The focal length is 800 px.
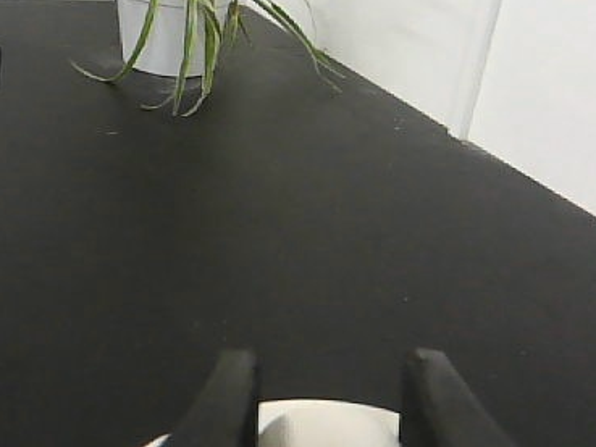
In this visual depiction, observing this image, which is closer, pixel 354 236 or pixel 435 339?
pixel 435 339

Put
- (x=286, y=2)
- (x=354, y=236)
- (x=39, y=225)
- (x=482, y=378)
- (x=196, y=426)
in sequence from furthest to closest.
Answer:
(x=286, y=2), (x=354, y=236), (x=39, y=225), (x=482, y=378), (x=196, y=426)

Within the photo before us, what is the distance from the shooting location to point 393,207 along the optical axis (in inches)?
35.19

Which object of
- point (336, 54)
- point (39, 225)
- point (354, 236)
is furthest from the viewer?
point (336, 54)

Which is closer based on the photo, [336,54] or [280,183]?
[280,183]

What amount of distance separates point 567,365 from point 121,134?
1.900 ft

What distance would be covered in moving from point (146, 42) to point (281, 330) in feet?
2.08

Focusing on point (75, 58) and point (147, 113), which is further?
point (75, 58)

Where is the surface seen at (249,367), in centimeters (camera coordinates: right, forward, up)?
(-0.7, 11.7, -2.1)

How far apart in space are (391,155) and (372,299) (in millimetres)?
359

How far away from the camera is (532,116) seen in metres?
1.02

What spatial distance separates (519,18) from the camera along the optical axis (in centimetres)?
102.1

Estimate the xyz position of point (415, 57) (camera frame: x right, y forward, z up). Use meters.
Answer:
(0.180, 1.206, 0.255)

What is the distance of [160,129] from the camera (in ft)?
3.27

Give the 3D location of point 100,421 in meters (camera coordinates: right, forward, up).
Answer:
(-0.132, 0.539, -0.134)

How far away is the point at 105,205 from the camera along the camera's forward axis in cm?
80.3

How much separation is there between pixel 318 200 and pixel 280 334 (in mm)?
264

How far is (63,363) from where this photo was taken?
1.921ft

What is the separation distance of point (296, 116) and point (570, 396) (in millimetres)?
602

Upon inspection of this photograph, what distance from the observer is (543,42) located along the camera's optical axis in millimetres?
992

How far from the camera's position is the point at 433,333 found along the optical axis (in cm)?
67.8

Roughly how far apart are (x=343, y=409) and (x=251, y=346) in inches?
20.05

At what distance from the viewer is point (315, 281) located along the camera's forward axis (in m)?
0.73
